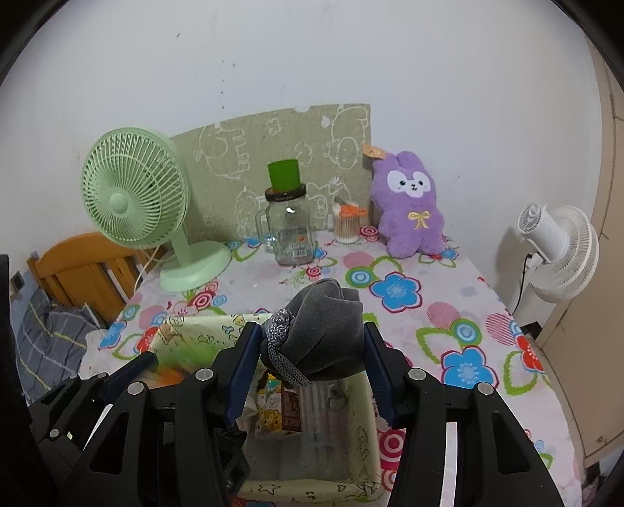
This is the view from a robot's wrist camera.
Which would a vertical shutter slit moving right-to-left across the frame expose last, the purple plush rabbit or the green desk fan?
The green desk fan.
If the green desk fan and the purple plush rabbit swapped places, on which side of the purple plush rabbit would the green desk fan then be in the image, right or left?
Right.
If a lidar swept both from the same distance, which of the grey cloth near (x=323, y=344) or the purple plush rabbit would it hit with more beams?
The purple plush rabbit.
The grey cloth near (x=323, y=344) is bigger than the purple plush rabbit in real life: false or true?
False.
